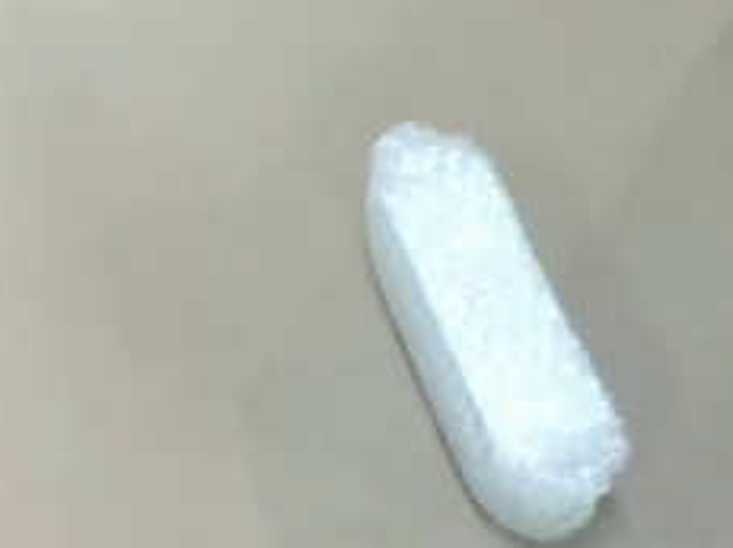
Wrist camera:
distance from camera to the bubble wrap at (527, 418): 42.9 cm
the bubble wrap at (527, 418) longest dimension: 18.0 cm
